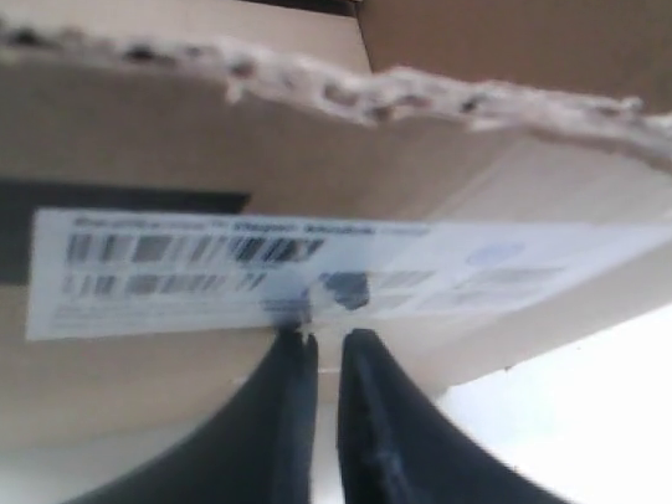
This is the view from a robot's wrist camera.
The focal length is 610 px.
The spot at <425, 420> and the spot at <552, 381> differ in depth, and the closer of them is the spot at <425, 420>.
Depth-wise, the spot at <524, 397> exceeds the spot at <293, 394> by 20 cm.
The distance from the camera to the spot at <610, 461> is 29 cm.
The z-distance from the camera to the spot at <201, 495> is 6 cm.
